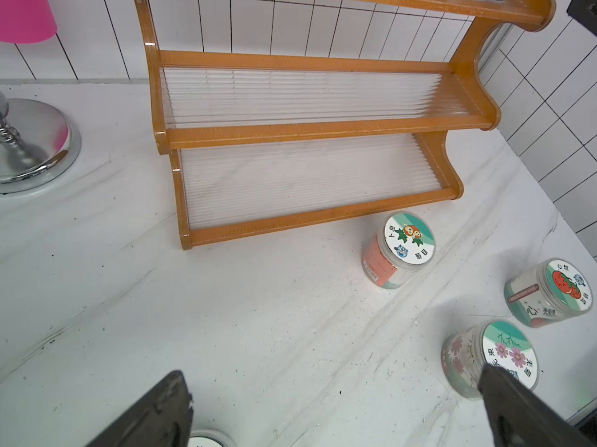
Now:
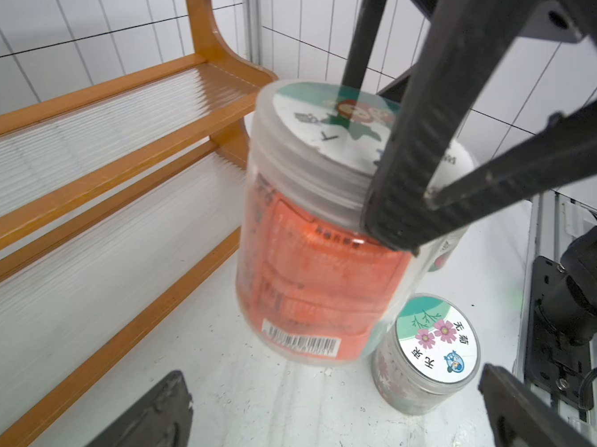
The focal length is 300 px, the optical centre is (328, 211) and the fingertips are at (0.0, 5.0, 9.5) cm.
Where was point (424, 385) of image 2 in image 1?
[480, 373]
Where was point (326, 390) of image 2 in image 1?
[409, 331]
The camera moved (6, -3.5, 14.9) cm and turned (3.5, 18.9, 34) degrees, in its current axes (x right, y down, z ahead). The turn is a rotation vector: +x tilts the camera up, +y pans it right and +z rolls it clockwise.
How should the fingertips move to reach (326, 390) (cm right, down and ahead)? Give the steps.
Same point in image 1: (409, 331)
Lens distortion: small
Without the rotation = (409, 331) rotated by (-3.5, -18.9, -34) degrees = (370, 307)
Parallax in y = 307 - 390 = -83 px
Pixels from centre = 307 - 211 = 96 px
Depth = (focal length × move down - pixels from centre × move ahead) / parallax = (300 × (-3.5) - 96 × 14.9) / (-83) = (-1050 - 1430.4) / (-83) = -2480.4 / (-83) = 29.9 cm
Right of the camera ≈ -0.2 cm
Down from the camera ≈ 16.8 cm
From the fingertips = (right, down, depth) - fingertips = (-0.2, 16.8, 29.9) - (0.0, 5.0, 9.5) = (-0.2, 11.8, 20.4) cm
Between the fingers? no
